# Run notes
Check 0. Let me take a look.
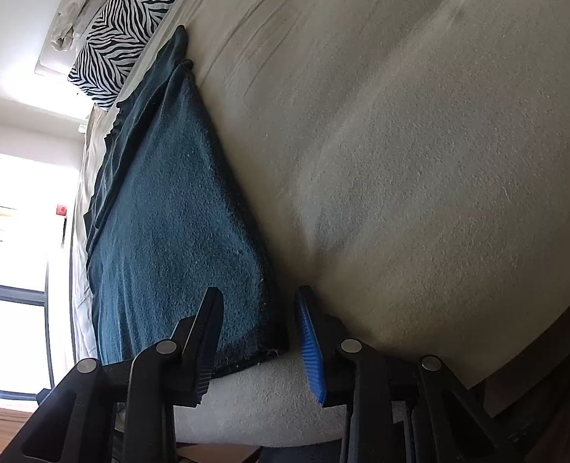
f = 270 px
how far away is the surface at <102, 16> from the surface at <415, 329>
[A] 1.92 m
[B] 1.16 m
[B] 1.16 m
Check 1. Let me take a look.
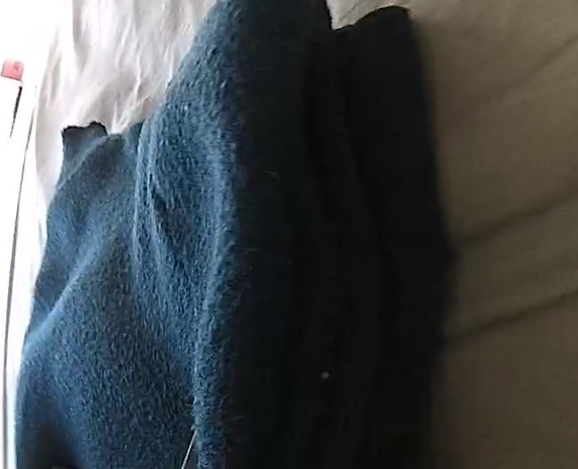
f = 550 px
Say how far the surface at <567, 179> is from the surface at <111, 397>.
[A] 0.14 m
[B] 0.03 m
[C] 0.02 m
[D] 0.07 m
[A] 0.14 m
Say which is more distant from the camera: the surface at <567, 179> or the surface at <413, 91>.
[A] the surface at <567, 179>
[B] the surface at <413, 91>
[B] the surface at <413, 91>
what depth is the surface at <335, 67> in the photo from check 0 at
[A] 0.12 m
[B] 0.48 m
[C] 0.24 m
[A] 0.12 m
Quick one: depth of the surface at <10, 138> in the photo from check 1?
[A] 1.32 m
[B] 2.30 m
[B] 2.30 m
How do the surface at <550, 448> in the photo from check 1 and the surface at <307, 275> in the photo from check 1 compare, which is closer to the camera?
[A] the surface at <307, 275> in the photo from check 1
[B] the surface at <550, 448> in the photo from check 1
[B] the surface at <550, 448> in the photo from check 1
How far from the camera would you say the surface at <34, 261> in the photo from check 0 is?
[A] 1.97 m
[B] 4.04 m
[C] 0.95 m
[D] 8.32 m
[A] 1.97 m
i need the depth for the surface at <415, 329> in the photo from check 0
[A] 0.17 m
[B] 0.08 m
[B] 0.08 m
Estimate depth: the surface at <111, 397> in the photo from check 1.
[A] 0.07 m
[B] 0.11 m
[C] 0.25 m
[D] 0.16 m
[D] 0.16 m
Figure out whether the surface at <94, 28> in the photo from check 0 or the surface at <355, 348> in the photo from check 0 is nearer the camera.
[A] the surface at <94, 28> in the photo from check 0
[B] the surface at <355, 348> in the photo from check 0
[B] the surface at <355, 348> in the photo from check 0
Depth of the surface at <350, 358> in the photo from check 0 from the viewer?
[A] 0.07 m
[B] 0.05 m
[A] 0.07 m
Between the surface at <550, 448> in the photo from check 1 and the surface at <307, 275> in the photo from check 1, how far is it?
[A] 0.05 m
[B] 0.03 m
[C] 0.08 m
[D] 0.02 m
[A] 0.05 m
